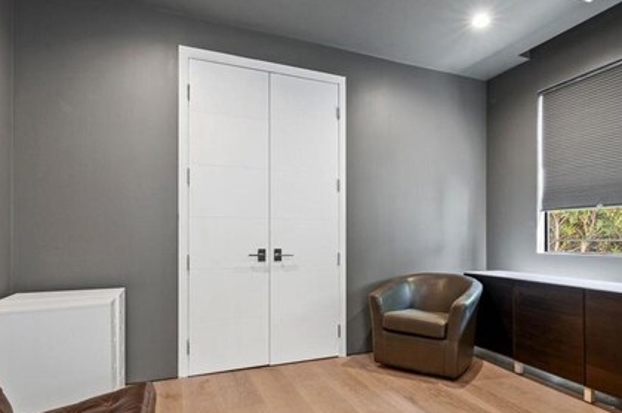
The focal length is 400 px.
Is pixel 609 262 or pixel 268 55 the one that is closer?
pixel 609 262

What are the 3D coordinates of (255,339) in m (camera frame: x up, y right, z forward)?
(-1.19, -0.47, 3.55)

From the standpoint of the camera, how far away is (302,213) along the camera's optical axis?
3776mm

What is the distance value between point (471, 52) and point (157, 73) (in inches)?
113

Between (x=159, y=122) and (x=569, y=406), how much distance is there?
3740 mm

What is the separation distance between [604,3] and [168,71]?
3511 mm

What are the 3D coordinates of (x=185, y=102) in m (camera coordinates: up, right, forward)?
(0.82, -0.98, 3.51)

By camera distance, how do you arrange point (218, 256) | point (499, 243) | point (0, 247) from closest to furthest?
point (0, 247) < point (218, 256) < point (499, 243)

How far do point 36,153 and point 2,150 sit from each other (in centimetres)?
23

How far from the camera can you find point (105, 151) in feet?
10.9

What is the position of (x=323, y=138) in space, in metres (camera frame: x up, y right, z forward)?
(0.64, 0.15, 3.90)

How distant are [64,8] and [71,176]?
1.23 m

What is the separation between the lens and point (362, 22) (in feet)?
11.5

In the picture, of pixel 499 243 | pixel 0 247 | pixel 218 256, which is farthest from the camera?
pixel 499 243

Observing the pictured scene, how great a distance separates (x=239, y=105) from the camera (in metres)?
3.65

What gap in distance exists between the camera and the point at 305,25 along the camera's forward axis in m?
3.64

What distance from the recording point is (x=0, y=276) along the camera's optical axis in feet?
9.46

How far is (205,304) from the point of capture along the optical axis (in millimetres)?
3433

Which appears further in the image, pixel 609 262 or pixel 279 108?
pixel 279 108

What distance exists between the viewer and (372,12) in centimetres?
334

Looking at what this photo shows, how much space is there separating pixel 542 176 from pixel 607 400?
2.11m

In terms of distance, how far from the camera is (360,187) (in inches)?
158
